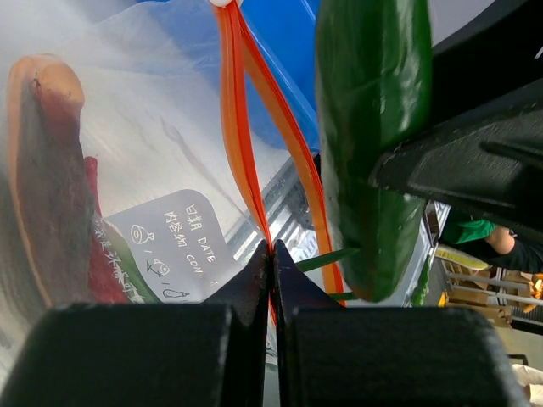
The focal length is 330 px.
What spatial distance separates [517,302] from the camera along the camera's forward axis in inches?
136.92

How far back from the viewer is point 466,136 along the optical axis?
3.90 inches

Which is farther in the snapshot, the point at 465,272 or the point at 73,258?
the point at 465,272

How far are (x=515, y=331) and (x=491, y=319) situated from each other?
0.844 ft

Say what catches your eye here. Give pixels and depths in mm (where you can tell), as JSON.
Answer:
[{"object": "zipper", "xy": [243, 143]}, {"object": "sausage", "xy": [41, 186], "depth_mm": 273}]

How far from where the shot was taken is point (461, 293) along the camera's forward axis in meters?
3.804

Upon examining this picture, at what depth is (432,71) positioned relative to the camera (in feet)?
0.343

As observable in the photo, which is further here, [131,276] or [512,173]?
[131,276]

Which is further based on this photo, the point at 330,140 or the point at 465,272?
the point at 465,272

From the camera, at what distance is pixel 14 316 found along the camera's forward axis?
0.855 feet

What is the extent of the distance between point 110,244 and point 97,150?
0.291ft

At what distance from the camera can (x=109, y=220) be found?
1.033 feet

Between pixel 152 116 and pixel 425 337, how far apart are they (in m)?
0.361

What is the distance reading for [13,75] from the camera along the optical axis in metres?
0.265

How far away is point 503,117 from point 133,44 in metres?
0.344

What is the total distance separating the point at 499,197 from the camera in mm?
111

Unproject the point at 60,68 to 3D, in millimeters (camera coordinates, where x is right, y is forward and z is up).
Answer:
(-182, 287, 113)

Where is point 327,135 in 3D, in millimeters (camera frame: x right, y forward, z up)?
(21, 124, 24)
